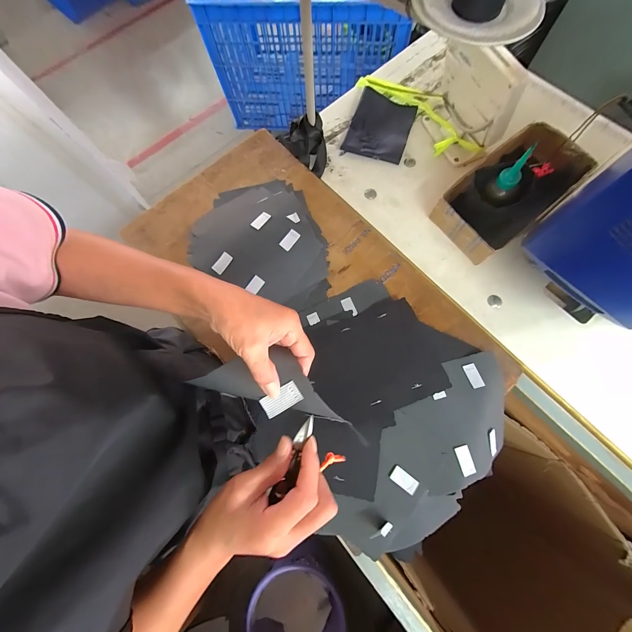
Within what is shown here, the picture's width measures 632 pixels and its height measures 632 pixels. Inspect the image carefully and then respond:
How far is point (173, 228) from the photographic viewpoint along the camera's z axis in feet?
1.88

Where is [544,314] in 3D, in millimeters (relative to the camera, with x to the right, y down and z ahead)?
(412, -3, 480)

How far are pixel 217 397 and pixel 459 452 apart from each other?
0.35 m

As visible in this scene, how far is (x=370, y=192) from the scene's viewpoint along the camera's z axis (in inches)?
22.01

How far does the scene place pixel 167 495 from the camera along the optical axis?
20.3 centimetres

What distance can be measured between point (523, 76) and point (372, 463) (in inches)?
24.55

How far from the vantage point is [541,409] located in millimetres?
446

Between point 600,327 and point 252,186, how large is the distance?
0.71 metres

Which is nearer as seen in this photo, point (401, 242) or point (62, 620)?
point (62, 620)

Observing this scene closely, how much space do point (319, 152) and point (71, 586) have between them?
65.5cm

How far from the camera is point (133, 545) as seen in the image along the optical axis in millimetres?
173

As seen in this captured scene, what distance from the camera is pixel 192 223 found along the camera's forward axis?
56.1cm

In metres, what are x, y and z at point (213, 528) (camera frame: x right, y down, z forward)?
(-0.079, 0.165, 0.207)

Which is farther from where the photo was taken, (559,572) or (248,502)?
(559,572)

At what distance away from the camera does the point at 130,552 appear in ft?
0.56

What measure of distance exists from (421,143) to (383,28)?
819mm

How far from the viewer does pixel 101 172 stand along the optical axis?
1.15 meters

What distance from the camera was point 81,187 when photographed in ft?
3.54

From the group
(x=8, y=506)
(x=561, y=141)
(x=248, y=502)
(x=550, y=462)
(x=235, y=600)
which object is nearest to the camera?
(x=8, y=506)

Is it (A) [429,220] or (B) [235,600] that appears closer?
(A) [429,220]

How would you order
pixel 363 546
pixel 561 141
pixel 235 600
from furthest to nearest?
pixel 235 600
pixel 561 141
pixel 363 546

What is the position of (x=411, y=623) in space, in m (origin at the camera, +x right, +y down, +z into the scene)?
(0.139, 0.444, 0.385)

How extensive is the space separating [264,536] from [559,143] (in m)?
0.77
